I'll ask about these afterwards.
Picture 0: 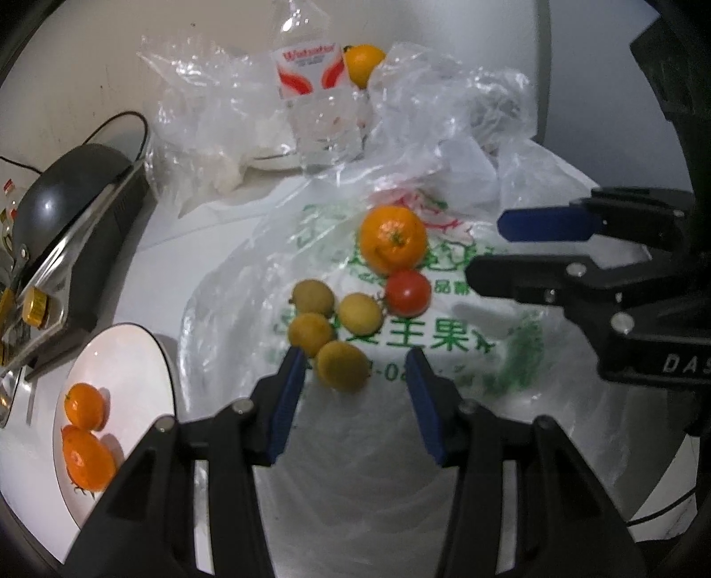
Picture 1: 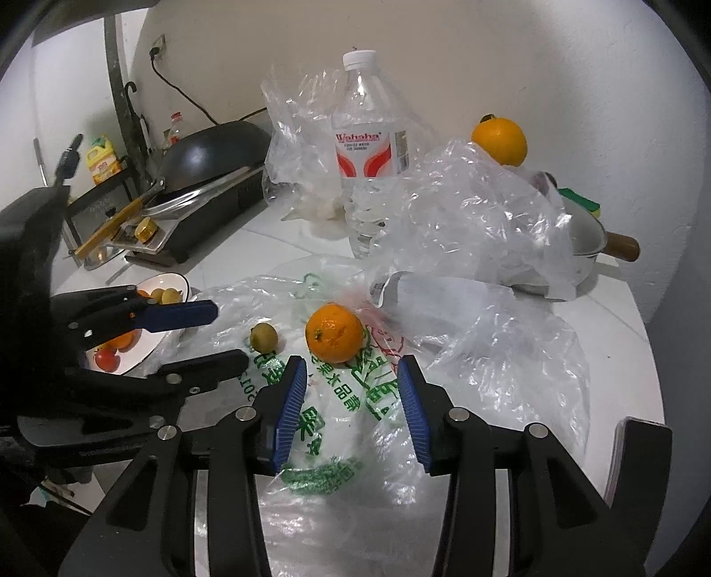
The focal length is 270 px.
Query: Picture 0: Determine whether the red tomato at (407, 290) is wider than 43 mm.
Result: no
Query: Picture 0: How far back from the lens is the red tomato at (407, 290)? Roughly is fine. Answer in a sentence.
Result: Measured from the camera, the red tomato at (407, 290) is 150 mm away.
